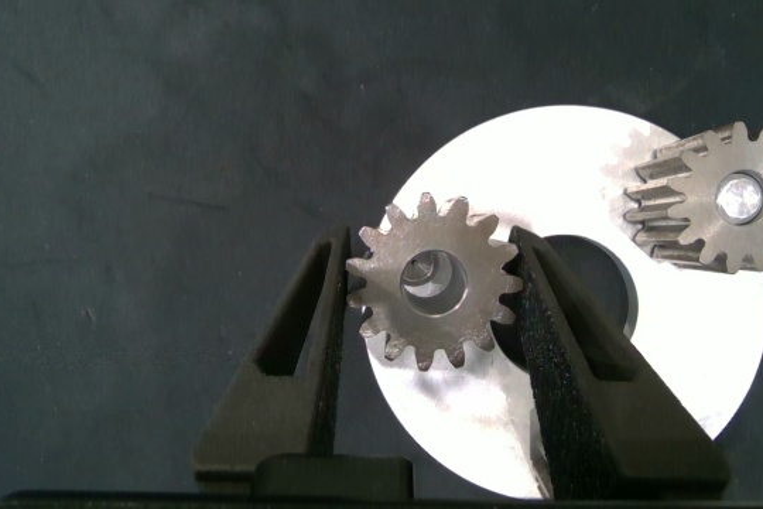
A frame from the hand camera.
### Which sits in front relative to the camera, the white carrier disc or the small silver planetary gear?
small silver planetary gear

### What's the distance to the carrier pin from the camera position, in metres? Number only.
0.130

### I need the width of the carrier pin. I need it in metres. Number only.
0.013

### Please determine how far apart the carrier pin at column 741, row 197 and the small silver planetary gear at column 435, row 283 are. I need it in metres. Number only.
0.093

